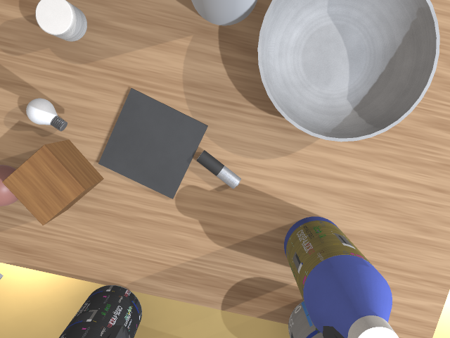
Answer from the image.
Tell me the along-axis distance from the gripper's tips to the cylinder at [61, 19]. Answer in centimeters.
19.9 cm
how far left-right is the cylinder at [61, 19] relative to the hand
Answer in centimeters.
14.9 cm to the left
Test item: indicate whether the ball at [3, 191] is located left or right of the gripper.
left
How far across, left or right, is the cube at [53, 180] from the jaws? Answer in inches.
6.3 in to the left
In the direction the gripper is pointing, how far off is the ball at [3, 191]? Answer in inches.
8.2 in
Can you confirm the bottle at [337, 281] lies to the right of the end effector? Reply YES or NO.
YES
